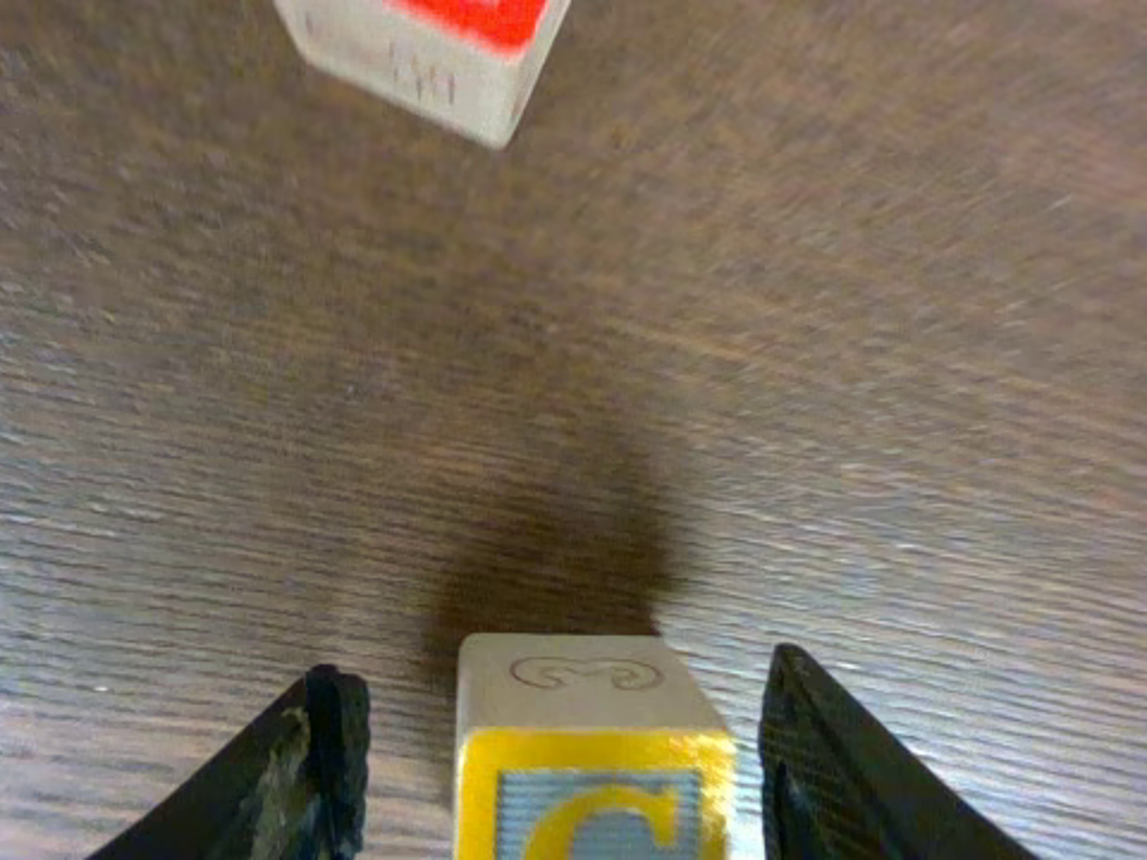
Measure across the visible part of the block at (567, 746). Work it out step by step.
Actual size ≈ 2.9 cm
Opposite edges: (457, 746), (732, 746)
Size in the image = 732 - 457 = 275 px
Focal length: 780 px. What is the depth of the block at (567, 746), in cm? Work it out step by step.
Distance from the camera = focal length × actual size / size in the image = 780 × 2.9 / 275 = 8.2 cm
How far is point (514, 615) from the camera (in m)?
0.112
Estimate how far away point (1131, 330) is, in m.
0.117
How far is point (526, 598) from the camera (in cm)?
11.2
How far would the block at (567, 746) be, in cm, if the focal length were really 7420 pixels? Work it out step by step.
Distance from the camera = focal length × actual size / size in the image = 7420 × 2.9 / 275 = 78.2 cm
